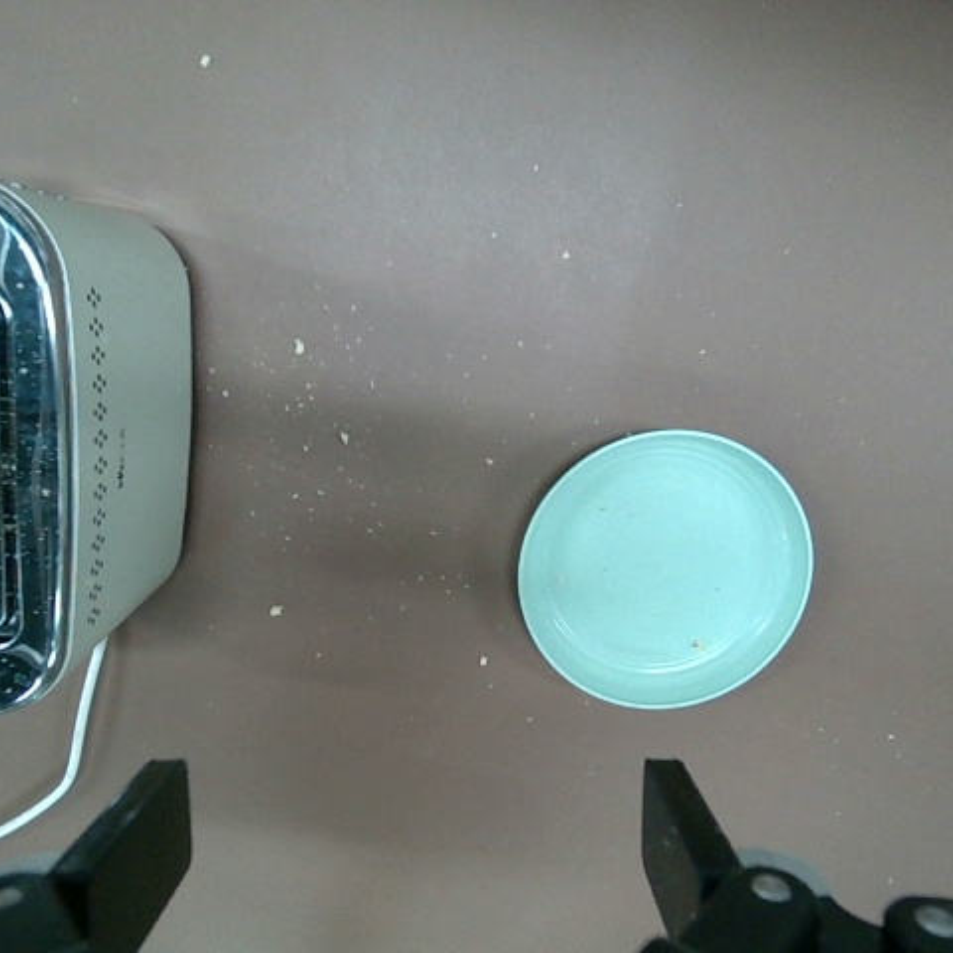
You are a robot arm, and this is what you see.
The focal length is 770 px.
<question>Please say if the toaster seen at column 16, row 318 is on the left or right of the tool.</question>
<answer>left</answer>
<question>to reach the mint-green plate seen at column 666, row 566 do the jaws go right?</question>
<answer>Yes.</answer>
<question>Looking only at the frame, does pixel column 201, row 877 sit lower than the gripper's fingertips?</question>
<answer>Yes.</answer>
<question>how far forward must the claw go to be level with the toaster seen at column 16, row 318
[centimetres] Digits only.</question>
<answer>16.2</answer>
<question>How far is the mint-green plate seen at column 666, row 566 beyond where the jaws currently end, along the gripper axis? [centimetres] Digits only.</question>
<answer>36.6</answer>
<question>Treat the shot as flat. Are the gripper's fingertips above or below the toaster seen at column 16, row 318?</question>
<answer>Below.</answer>
